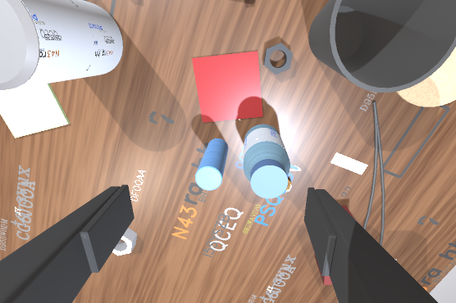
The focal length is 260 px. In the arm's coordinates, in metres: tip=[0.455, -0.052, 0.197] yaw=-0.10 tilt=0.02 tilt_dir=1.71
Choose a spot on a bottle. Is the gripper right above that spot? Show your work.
Bottle: pixel (266, 161)
Where the gripper would land: (237, 105)
Error right in the image ≈ 0.026 m
Error up in the image ≈ -0.028 m
Image right, in the arm's axes = (cos(yaw), sin(yaw)) = (cos(-0.10), sin(-0.10)) = (0.995, -0.100)
Image up, in the arm's axes = (-sin(yaw), cos(yaw)) = (0.100, 0.995)
Move = error right × image right + error up × image up = 0.026 × (0.995, -0.100) + (-0.028) × (0.100, 0.995) = (0.023, -0.030) m
Target = tip + move = (0.455, -0.052) + (0.023, -0.030) = (0.478, -0.082) m
Distance to move = √(0.023² + (-0.030)²) = 0.038 m
Lined up (within 0.02 m)? 0.038 ≥ 0.02, so no
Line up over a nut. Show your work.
Nut: pixel (286, 58)
Where the gripper would land: (237, 105)
Error right in the image ≈ 0.048 m
Error up in the image ≈ 0.048 m
Image right, in the arm's axes = (cos(yaw), sin(yaw)) = (cos(-0.10), sin(-0.10)) = (0.995, -0.100)
Image up, in the arm's axes = (-sin(yaw), cos(yaw)) = (0.100, 0.995)
Move = error right × image right + error up × image up = 0.048 × (0.995, -0.100) + 0.048 × (0.100, 0.995) = (0.053, 0.043) m
Target = tip + move = (0.455, -0.052) + (0.053, 0.043) = (0.508, -0.009) m
Distance to move = √(0.053² + 0.043²) = 0.068 m
Lined up to begin with (within 0.02 m)? 0.068 ≥ 0.02, so no
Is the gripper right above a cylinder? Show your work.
Cylinder: pixel (212, 165)
Where the gripper would land: (237, 105)
Error right in the image ≈ -0.019 m
Error up in the image ≈ -0.038 m
Image right, in the arm's axes = (cos(yaw), sin(yaw)) = (cos(-0.10), sin(-0.10)) = (0.995, -0.100)
Image up, in the arm's axes = (-sin(yaw), cos(yaw)) = (0.100, 0.995)
Move = error right × image right + error up × image up = -0.019 × (0.995, -0.100) + (-0.038) × (0.100, 0.995) = (-0.023, -0.036) m
Target = tip + move = (0.455, -0.052) + (-0.023, -0.036) = (0.432, -0.088) m
Distance to move = √((-0.023)² + (-0.036)²) = 0.043 m
Lined up (within 0.02 m)? 0.043 ≥ 0.02, so no
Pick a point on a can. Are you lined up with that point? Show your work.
Can: pixel (43, 35)
Where the gripper would land: (237, 105)
Error right in the image ≈ -0.113 m
Error up in the image ≈ 0.062 m
Image right, in the arm's axes = (cos(yaw), sin(yaw)) = (cos(-0.10), sin(-0.10)) = (0.995, -0.100)
Image up, in the arm's axes = (-sin(yaw), cos(yaw)) = (0.100, 0.995)
Move = error right × image right + error up × image up = -0.113 × (0.995, -0.100) + 0.062 × (0.100, 0.995) = (-0.106, 0.073) m
Target = tip + move = (0.455, -0.052) + (-0.106, 0.073) = (0.349, 0.021) m
Distance to move = √((-0.106)² + 0.073²) = 0.129 m
Lined up (within 0.02 m)? 0.129 ≥ 0.02, so no
